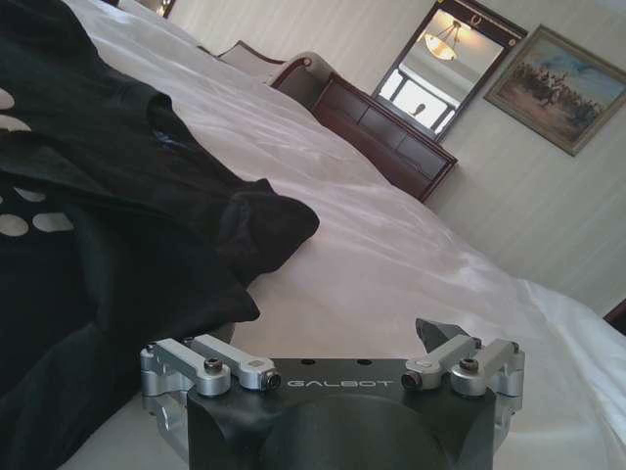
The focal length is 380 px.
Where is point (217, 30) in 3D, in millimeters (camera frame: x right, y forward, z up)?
(-901, 3749, 2042)

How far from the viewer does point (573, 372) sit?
0.60 metres

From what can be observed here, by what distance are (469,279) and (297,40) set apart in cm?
337.2

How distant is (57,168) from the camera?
0.22m

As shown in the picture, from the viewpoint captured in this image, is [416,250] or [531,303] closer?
[416,250]

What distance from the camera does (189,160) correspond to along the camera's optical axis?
1.217ft

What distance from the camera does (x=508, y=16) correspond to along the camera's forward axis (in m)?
2.85

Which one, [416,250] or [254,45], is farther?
[254,45]

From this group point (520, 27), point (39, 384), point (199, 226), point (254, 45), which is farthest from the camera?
point (254, 45)

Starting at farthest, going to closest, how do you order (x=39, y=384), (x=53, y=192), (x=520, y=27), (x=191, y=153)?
(x=520, y=27)
(x=191, y=153)
(x=53, y=192)
(x=39, y=384)

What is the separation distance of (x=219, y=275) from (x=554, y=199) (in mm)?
3308

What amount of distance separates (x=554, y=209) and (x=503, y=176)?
1.446 ft

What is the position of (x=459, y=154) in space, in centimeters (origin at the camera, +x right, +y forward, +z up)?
(121.8, 309.4, 67.8)

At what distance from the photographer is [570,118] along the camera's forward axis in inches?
109.54

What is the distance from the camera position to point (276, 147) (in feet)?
2.05

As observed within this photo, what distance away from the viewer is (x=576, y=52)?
8.920 feet

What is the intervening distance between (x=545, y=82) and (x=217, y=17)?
2.98 metres

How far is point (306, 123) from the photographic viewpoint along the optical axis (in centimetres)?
113.9

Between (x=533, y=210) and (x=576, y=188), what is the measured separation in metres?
0.32

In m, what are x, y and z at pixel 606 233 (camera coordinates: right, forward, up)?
(2.192, 2.792, 0.032)

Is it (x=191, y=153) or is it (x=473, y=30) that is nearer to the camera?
(x=191, y=153)

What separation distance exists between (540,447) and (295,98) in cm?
302.9

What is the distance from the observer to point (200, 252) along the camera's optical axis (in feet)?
0.69
